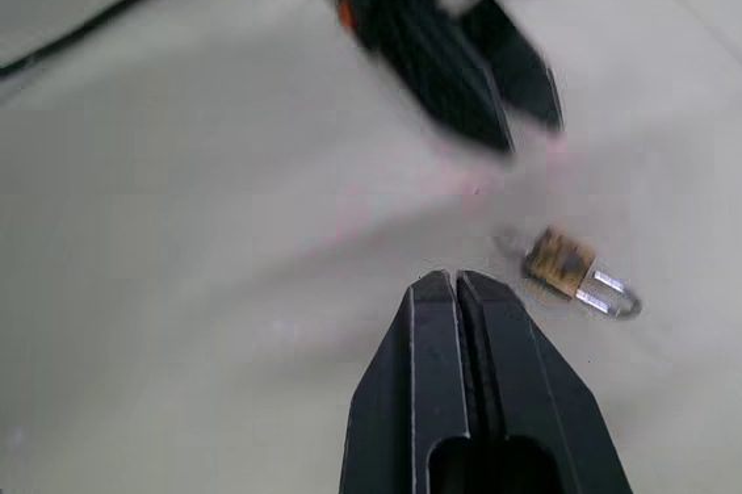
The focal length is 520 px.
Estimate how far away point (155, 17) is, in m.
0.261
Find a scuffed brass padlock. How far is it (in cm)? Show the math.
Position in the image: (556, 263)
Edge pixels: (498, 234), (641, 306)
Span in pixels = √((641 − 498)² + (306 − 234)²) = 160 px
True span ≈ 6.5 cm
Distance from the camera = focal length × true span / span in pixels = 520 × 6.5 / 160 = 21.1 cm
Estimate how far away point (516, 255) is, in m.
0.215
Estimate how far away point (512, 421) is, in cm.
6.0
